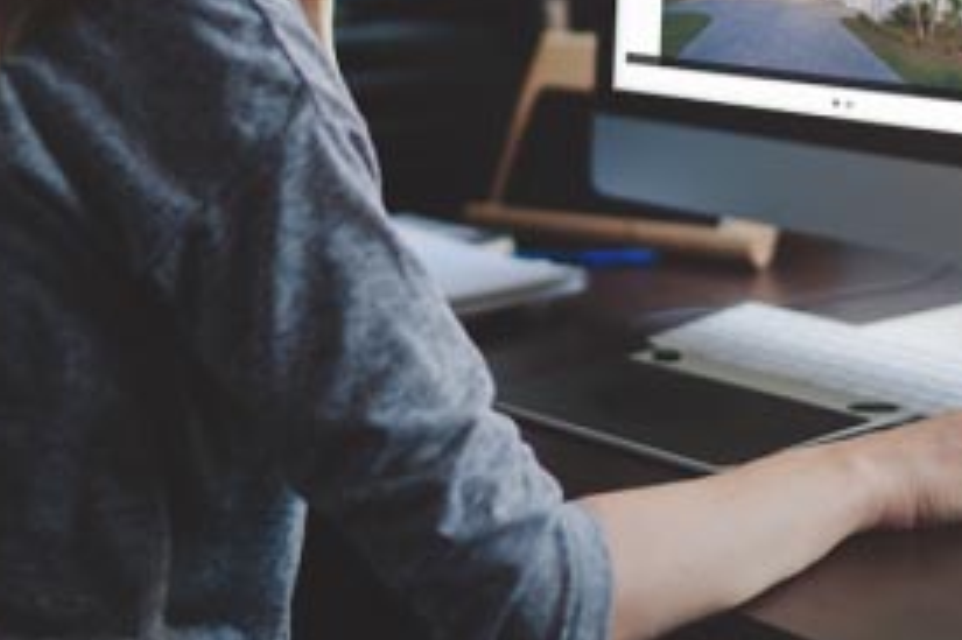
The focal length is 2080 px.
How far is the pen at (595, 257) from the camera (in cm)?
173.2
